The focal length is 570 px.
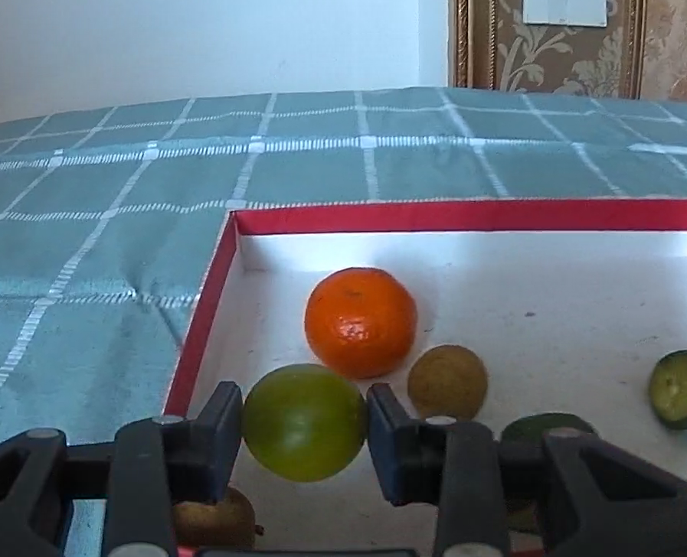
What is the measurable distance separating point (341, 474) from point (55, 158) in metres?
0.404

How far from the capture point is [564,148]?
0.451m

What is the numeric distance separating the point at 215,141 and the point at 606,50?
742 millimetres

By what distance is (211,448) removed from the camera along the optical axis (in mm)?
101

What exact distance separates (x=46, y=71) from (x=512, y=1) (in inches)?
27.58

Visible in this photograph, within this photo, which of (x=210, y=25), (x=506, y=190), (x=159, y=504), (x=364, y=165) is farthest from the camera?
(x=210, y=25)

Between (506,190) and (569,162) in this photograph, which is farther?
(569,162)

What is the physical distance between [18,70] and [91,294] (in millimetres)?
615

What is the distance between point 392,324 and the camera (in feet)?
0.687

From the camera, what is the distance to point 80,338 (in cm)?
24.9

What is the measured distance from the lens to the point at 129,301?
275 mm

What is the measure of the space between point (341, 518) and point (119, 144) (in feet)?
1.284

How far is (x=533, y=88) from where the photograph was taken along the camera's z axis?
33.50 inches

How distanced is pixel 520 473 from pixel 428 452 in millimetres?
18

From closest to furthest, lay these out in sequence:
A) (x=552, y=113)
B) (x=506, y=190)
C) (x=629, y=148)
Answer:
(x=506, y=190) → (x=629, y=148) → (x=552, y=113)

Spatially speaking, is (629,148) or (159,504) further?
(629,148)

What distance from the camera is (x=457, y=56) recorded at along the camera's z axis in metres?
0.780

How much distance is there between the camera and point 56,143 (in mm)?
502

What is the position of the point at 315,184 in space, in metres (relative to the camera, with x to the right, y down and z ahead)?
(-0.019, -0.065, 0.394)

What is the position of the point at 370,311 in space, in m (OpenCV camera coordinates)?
(0.010, 0.012, 0.209)

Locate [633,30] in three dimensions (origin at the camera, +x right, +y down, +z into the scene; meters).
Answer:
(0.523, -0.432, 0.854)

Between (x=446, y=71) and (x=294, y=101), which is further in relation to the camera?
(x=446, y=71)

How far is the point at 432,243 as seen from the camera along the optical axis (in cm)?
28.9
